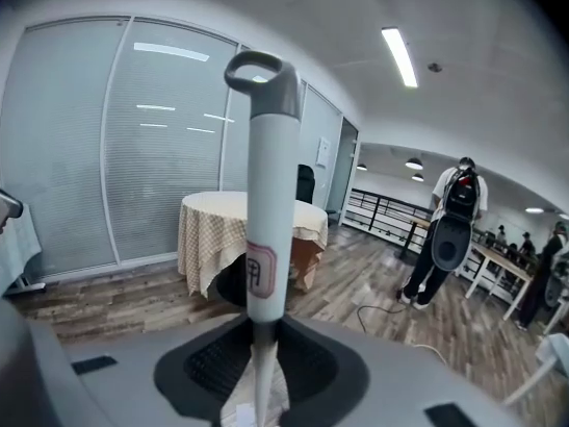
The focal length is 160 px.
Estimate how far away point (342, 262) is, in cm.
196.7
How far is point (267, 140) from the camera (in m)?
0.061
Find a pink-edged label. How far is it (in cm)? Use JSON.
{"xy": [260, 270], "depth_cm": 7.9}
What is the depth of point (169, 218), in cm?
137.6
